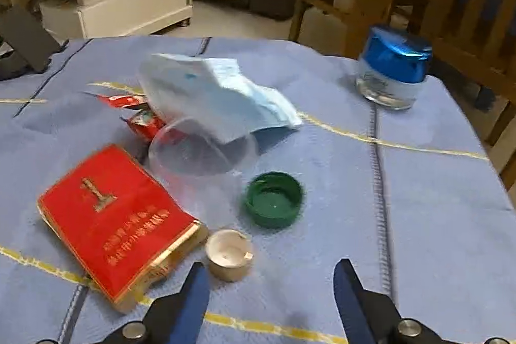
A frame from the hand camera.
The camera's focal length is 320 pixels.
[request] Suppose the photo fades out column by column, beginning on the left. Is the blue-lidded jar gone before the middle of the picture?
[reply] No.
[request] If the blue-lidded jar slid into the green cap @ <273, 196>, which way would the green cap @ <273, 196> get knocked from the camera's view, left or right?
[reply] Left.
